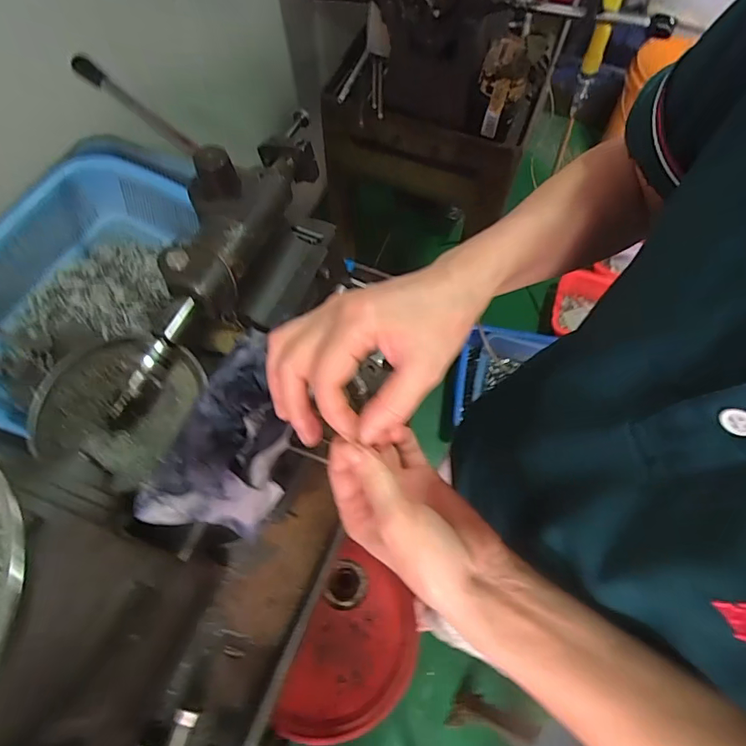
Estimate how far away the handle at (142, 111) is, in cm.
43.7
